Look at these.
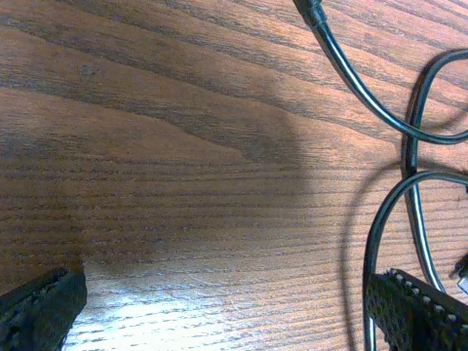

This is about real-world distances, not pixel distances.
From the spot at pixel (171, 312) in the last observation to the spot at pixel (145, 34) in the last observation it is 9.6 cm.
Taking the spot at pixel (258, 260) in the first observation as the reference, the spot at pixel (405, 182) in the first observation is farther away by 2.3 cm.
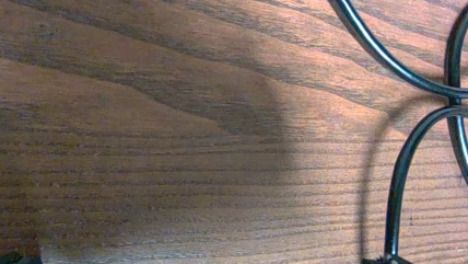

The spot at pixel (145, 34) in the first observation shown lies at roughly 10.5 cm from the camera.
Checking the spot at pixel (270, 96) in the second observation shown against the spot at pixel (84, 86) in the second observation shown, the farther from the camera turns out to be the spot at pixel (270, 96) in the second observation shown.
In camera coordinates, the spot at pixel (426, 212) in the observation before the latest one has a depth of 16.2 cm.
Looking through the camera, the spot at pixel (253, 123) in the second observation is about 12.6 cm away.
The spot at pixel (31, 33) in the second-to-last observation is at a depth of 9.2 cm.
